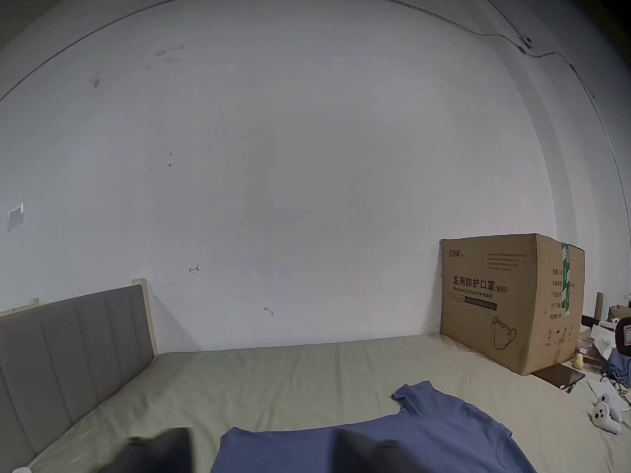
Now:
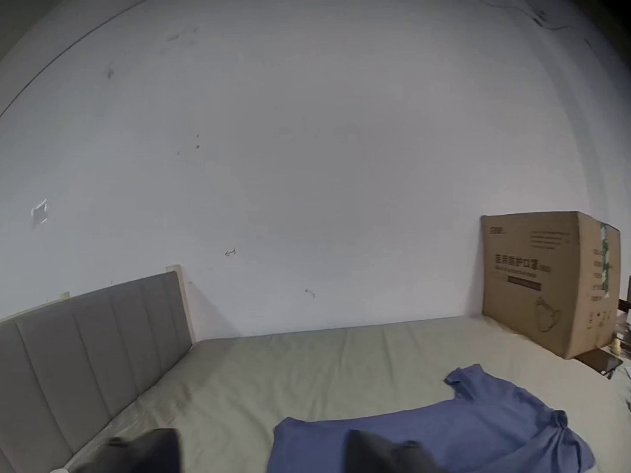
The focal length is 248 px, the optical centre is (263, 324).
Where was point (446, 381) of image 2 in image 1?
[393, 397]
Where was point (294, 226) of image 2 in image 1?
[256, 246]
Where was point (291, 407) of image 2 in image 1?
[240, 418]
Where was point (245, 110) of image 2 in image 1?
[218, 130]
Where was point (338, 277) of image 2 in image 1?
[296, 296]
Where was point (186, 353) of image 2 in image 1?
[147, 365]
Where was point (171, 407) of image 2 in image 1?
[129, 415]
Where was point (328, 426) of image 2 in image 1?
[271, 437]
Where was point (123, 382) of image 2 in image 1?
[85, 390]
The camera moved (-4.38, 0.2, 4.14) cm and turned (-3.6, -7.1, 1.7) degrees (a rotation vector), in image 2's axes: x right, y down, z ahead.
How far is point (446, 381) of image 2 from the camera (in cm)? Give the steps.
Match in image 1: (393, 397)
Lens distortion: too large to triangulate
Depth ≈ 52.0 cm
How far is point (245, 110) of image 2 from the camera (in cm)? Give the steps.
Match in image 1: (218, 130)
Lens distortion: too large to triangulate
Depth ≈ 86.0 cm
